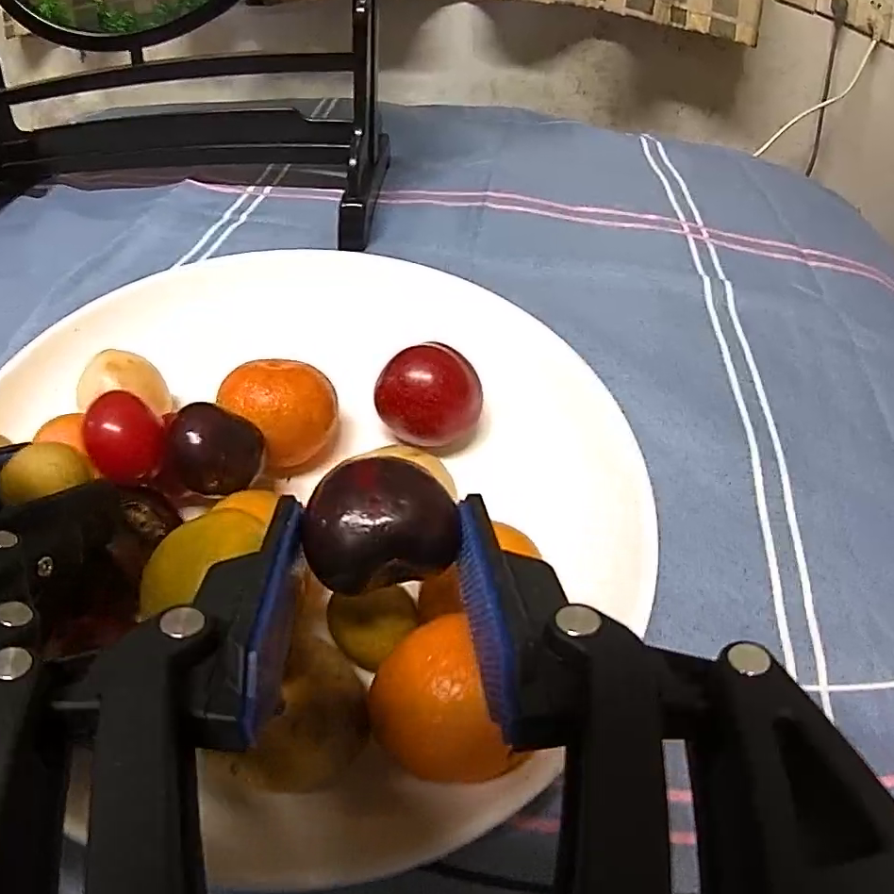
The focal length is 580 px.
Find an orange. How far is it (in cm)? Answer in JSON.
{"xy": [290, 403], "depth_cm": 19.4}
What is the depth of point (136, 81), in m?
0.361
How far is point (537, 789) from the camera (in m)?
0.105
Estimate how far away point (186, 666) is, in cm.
7.0
